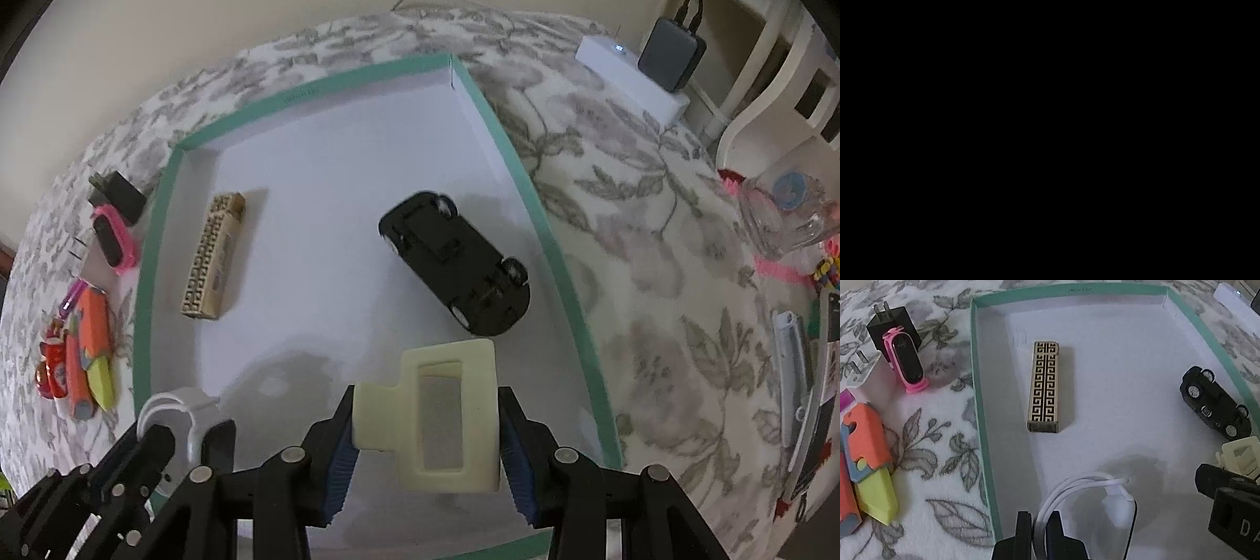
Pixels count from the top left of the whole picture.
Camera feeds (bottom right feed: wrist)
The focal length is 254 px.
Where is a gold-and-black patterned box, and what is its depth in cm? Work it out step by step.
Location: (1045, 387)
Opposite edges: (1030, 387), (1058, 387)
Size in pixels = 1058 - 1030 = 28 px
Physical size ≈ 2.0 cm
Distance = focal length × physical size / size in pixels = 254 × 2.0 / 28 = 18.1 cm
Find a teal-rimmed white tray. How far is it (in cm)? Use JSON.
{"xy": [982, 402], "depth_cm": 18.1}
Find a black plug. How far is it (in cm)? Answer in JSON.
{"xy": [891, 323], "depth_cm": 18.6}
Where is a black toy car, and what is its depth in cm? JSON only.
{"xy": [1216, 406], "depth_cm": 16.0}
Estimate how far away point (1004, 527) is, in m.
0.16
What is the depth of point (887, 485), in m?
0.16
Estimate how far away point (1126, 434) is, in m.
0.18
